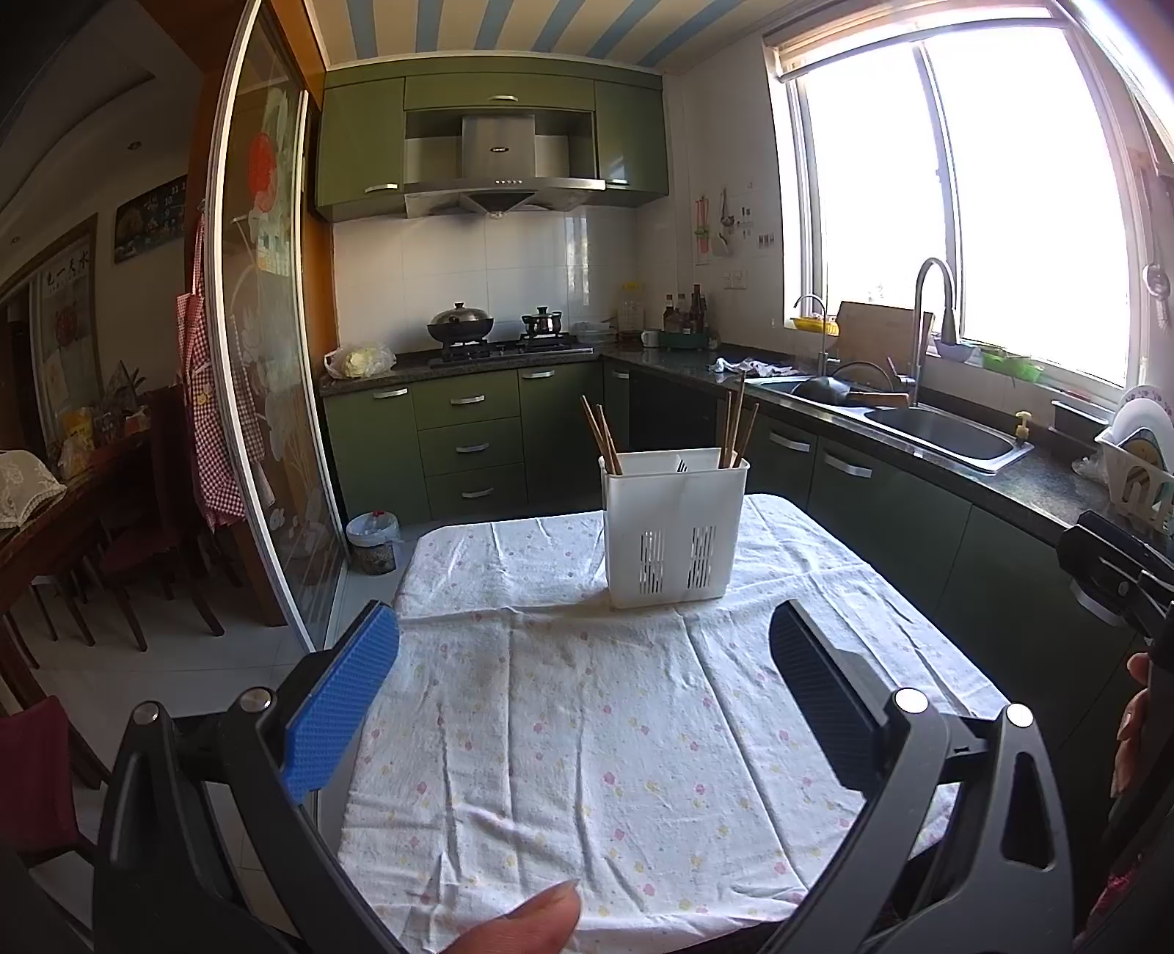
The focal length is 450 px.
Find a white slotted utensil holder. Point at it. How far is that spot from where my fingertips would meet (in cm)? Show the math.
Where the fingertips would meet: pixel (582, 598), depth ≈ 13.1 cm
White slotted utensil holder: pixel (672, 531), depth ≈ 43.7 cm
Ahead = object depth − fingertip depth = 43.7 − 13.1 = 30.6 cm
Right of the fingertips ≈ 8.8 cm
Down from the fingertips ≈ 1.5 cm
Distance = √(ahead² + right² + down²) = √(30.6² + 8.8² + 1.5²) = 31.9 cm
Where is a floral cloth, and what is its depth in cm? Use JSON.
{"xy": [587, 734], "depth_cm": 32.3}
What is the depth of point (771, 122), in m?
1.291
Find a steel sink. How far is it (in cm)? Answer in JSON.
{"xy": [946, 434], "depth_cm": 89.9}
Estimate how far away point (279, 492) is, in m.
1.149
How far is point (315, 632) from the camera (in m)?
1.208
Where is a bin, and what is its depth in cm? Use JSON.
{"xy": [372, 539], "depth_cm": 172.6}
